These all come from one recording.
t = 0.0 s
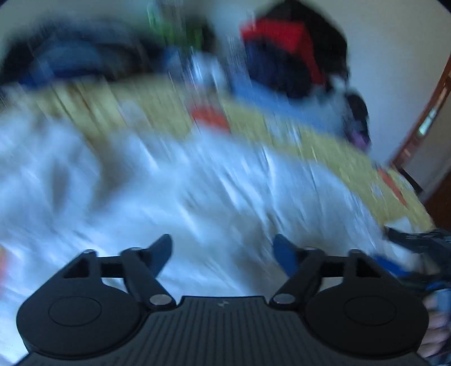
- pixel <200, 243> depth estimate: 0.20 metres
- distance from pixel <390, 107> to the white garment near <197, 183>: 2.03 metres
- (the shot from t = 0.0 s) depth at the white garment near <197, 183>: 0.24 metres
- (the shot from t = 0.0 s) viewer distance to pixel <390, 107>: 1.36 metres
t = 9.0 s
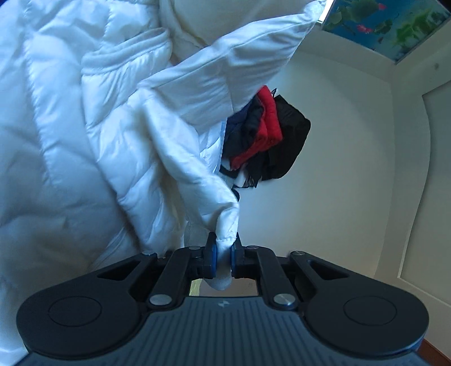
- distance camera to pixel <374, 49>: 1.62 metres
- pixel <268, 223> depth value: 2.19 metres
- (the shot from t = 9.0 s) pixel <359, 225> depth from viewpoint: 2.15 metres
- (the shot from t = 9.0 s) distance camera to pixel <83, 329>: 0.04 metres
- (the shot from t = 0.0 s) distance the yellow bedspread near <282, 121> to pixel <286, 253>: 0.46 metres
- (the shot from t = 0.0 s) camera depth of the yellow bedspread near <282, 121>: 0.51 metres
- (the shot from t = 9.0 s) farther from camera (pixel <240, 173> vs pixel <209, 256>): pixel <240, 173>
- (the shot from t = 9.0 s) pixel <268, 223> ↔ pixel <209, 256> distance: 2.17 metres
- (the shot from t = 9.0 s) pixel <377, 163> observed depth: 2.13 metres
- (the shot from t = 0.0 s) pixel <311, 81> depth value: 1.23 metres
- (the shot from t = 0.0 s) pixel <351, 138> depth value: 1.47 metres
